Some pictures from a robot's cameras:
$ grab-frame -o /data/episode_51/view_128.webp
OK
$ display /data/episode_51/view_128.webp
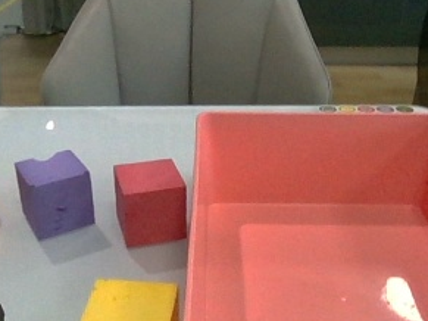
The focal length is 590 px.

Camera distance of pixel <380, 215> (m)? 0.612
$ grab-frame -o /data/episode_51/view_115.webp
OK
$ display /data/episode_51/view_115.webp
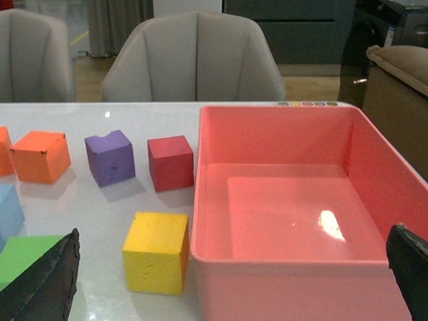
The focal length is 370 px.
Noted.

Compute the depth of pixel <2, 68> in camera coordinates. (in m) 1.049
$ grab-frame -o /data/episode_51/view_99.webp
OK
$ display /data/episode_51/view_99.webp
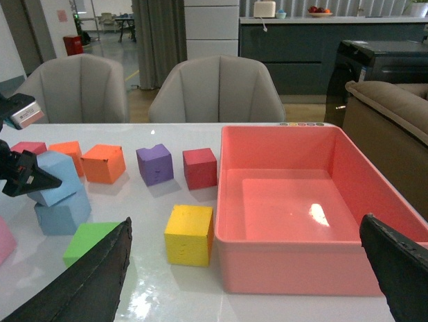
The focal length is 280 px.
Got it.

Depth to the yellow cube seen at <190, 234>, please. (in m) 0.369
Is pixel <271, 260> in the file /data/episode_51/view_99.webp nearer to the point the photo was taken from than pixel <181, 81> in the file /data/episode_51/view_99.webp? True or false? True.
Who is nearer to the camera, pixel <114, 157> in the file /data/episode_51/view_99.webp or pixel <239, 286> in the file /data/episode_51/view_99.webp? pixel <239, 286> in the file /data/episode_51/view_99.webp
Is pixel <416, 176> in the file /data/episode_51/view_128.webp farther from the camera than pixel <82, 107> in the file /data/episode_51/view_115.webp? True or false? False.
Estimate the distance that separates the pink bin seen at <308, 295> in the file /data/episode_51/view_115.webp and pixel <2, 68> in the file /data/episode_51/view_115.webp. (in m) 1.082
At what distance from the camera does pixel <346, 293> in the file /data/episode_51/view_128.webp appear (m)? 0.506
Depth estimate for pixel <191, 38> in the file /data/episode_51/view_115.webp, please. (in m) 1.015
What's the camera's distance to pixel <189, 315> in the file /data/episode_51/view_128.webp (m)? 0.327
